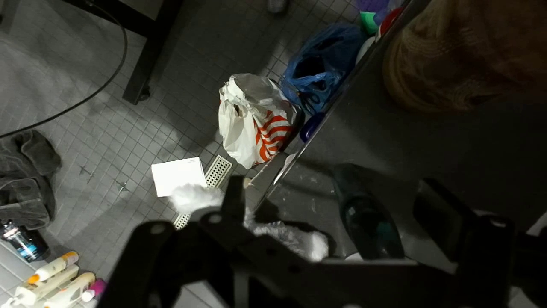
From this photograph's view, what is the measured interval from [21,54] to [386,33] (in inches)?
61.43

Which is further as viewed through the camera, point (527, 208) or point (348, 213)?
point (527, 208)

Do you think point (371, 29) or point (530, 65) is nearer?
point (530, 65)

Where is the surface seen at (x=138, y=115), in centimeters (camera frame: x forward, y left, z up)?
(126.0, 54.3, 15.6)

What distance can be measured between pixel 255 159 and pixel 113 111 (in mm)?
621

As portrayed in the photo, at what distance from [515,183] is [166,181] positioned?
3.880ft

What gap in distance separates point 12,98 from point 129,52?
0.58 metres

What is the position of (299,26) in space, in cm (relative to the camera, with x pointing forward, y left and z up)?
(116.4, -9.6, 47.4)

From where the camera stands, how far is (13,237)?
1.31 m

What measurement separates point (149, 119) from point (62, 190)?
52.3 cm

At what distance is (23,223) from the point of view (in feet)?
4.36

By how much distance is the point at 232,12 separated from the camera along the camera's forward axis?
3.837 ft

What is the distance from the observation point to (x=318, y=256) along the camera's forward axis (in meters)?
0.29

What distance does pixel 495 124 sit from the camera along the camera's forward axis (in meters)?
0.27

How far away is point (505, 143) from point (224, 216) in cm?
27.4

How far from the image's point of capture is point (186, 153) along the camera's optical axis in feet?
4.10

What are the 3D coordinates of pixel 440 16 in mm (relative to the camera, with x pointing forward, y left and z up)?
(182, -97, 80)

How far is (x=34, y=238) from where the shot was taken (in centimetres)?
136.5

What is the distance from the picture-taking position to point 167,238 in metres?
0.10

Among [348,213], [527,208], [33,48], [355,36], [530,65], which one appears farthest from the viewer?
[33,48]

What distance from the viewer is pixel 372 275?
0.295ft

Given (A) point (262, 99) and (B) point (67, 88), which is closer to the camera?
(A) point (262, 99)

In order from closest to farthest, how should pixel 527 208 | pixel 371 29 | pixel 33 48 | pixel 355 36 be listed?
pixel 527 208
pixel 355 36
pixel 371 29
pixel 33 48
